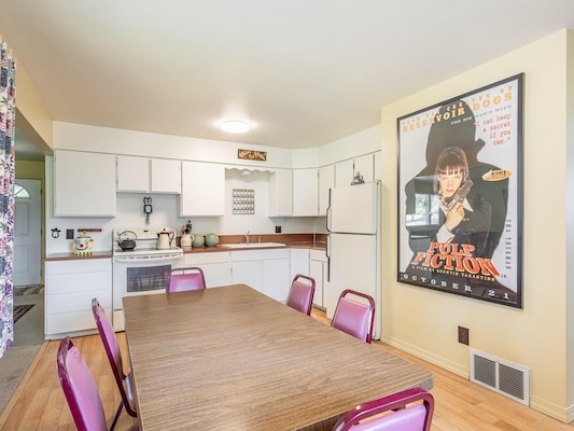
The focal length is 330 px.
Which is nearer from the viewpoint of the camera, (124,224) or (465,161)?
(465,161)

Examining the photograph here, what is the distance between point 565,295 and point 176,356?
7.46 ft

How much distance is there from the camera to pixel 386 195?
328 centimetres

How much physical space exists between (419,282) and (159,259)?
111 inches

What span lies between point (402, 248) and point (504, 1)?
1.93 metres

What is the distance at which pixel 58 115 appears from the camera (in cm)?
354

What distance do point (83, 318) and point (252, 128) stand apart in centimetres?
285

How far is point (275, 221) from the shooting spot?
211 inches

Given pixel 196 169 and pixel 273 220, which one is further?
pixel 273 220

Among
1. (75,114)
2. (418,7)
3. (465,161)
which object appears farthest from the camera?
(75,114)

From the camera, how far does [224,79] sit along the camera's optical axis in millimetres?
2644

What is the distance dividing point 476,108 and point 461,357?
6.32 ft

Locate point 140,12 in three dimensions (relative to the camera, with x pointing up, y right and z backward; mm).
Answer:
(1114, -805, -1818)

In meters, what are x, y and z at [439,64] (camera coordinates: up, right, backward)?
(1.11, 1.12, -2.41)

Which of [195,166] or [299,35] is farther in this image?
[195,166]

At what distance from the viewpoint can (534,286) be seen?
2132 millimetres

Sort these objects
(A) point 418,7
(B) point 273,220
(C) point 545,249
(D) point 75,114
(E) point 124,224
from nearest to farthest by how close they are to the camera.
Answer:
1. (A) point 418,7
2. (C) point 545,249
3. (D) point 75,114
4. (E) point 124,224
5. (B) point 273,220

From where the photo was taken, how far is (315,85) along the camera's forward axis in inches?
109

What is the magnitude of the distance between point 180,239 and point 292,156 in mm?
2098

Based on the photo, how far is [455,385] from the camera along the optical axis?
2.43 metres

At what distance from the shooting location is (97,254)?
3.76m

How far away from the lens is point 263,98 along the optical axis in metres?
3.06

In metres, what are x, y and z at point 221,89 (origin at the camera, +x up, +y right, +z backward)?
(1.09, -0.57, -2.86)
